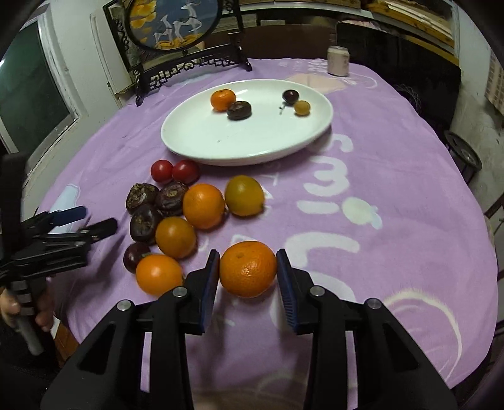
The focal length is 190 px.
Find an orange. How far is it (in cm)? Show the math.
Position in the image: (248, 269)
Endpoints: (248, 240), (248, 298)
Apparent size = 298 - 240 = 58 px
Physical size: about 3.5 cm
Depth = focal length * physical size / apparent size = 190 * 3.5 / 58 = 11.5 cm
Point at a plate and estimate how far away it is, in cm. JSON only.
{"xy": [201, 138], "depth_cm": 26.6}
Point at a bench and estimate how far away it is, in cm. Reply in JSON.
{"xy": [393, 176], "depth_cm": 18.3}
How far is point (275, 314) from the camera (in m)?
0.127
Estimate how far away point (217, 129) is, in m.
0.275
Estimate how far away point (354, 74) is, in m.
0.415
